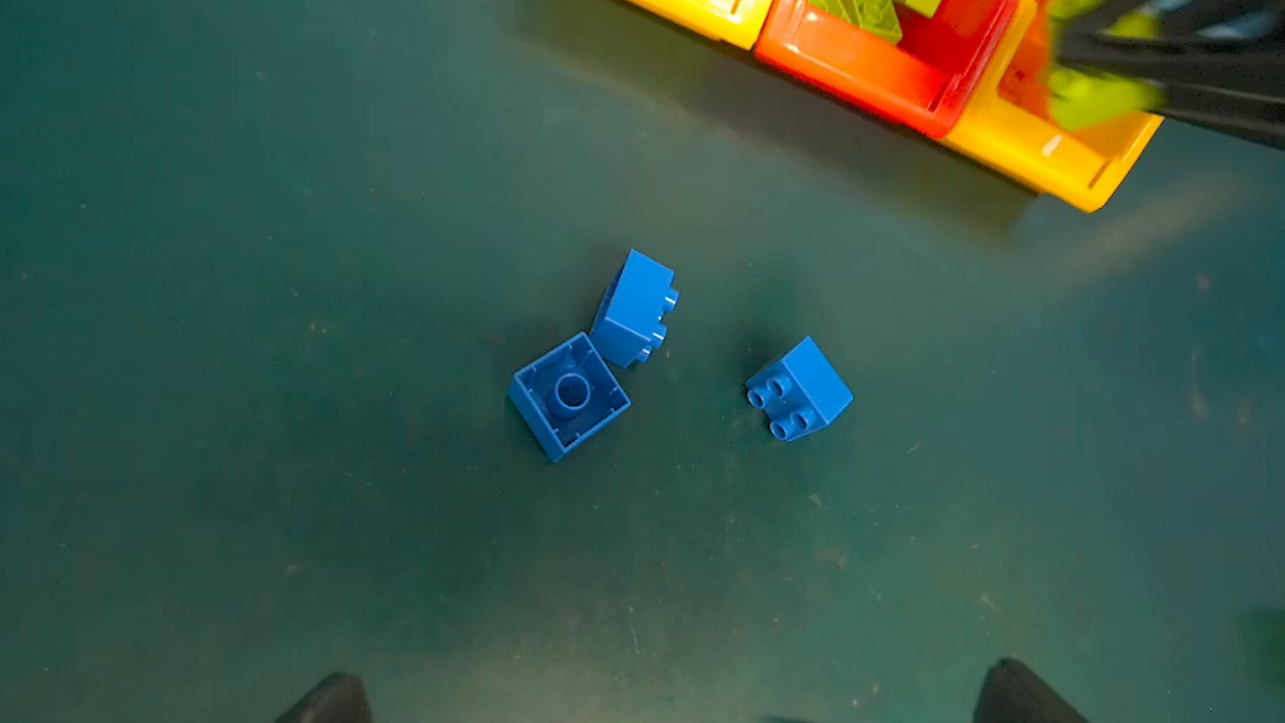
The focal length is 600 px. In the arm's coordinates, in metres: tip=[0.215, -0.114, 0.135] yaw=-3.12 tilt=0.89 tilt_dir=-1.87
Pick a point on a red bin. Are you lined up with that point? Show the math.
Red bin: at (849, 70)
Spot straight below the gripper: (522, 636)
Error right in the image ≈ 0.143 m
Error up in the image ≈ 0.248 m
Image right, in the arm's axes = (cos(yaw), sin(yaw)) = (cos(-3.12), sin(-3.12)) = (-1.000, -0.022)
Image up, in the arm's axes = (-sin(yaw), cos(yaw)) = (0.022, -1.000)
Move = error right · image right + error up · image up = 0.143 · (-1.000, -0.022) + 0.248 · (0.022, -1.000) = (-0.138, -0.251) m
Target = tip + move = (0.215, -0.114) + (-0.138, -0.251) = (0.077, -0.365) m
Length of the move = √((-0.138)² + (-0.251)²) = 0.286 m
Lined up (within 0.02 m)? 0.286 ≥ 0.02, so no
